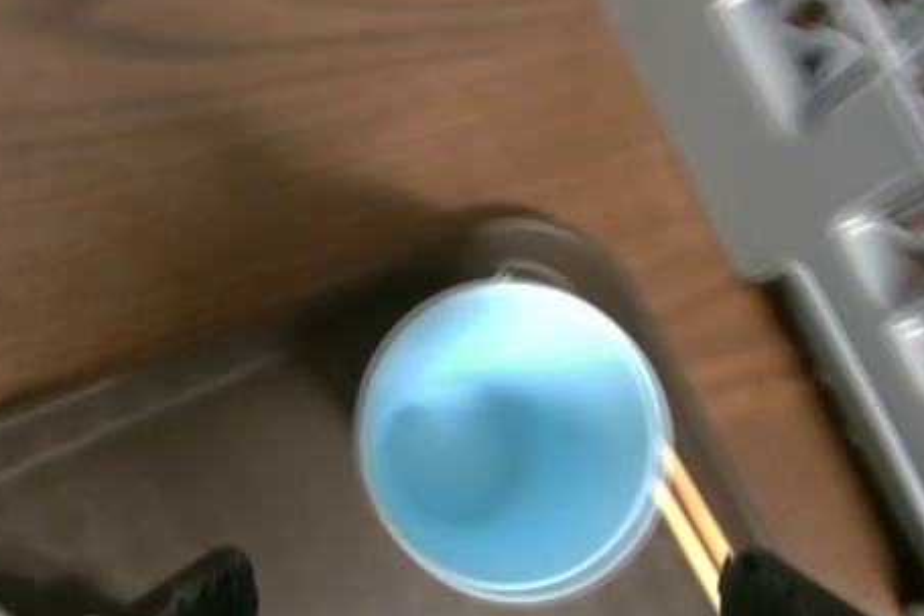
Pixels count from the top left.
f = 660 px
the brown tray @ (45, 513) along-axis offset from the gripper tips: 92 millimeters
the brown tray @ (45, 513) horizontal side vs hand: Left
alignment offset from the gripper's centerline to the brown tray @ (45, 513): Left 141 millimeters, down 65 millimeters
